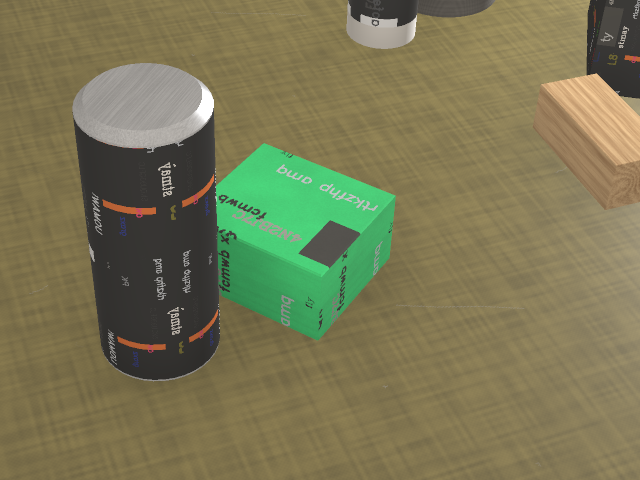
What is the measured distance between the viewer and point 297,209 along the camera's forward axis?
540mm

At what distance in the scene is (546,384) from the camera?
51.9 cm

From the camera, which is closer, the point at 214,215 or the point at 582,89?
the point at 214,215

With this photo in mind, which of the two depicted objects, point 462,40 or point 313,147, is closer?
point 313,147

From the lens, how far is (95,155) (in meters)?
0.433

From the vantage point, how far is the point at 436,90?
69.2 cm

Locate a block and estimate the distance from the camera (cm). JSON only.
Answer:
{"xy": [593, 136], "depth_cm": 61.2}

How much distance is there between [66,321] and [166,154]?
0.464 ft

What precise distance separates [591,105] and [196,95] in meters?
0.273

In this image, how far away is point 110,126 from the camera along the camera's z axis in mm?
425

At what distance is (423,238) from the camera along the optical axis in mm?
590

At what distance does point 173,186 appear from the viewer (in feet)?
1.442

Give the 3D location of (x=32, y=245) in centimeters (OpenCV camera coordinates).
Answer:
(-14.1, 0.3, 57.5)

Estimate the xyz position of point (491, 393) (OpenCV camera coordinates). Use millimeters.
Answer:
(75, 67, 513)

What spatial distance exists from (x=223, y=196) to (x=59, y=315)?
9.3 cm

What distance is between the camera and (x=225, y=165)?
630mm

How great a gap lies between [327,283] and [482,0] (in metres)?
0.315

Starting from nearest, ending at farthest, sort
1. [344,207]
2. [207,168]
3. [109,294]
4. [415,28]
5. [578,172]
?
[207,168], [109,294], [344,207], [578,172], [415,28]
